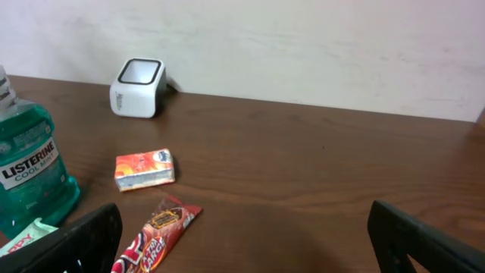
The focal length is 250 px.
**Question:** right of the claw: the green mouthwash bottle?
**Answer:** Nope.

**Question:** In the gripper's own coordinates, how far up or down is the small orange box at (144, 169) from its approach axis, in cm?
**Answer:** down: 10.2

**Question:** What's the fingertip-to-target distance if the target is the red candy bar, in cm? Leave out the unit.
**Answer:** 18.4

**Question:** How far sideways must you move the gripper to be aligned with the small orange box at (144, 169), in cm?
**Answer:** left: 12.6

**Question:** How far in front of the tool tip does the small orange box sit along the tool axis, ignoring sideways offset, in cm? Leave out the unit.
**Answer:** 19.9

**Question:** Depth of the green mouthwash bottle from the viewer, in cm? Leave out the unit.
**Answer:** 23.0

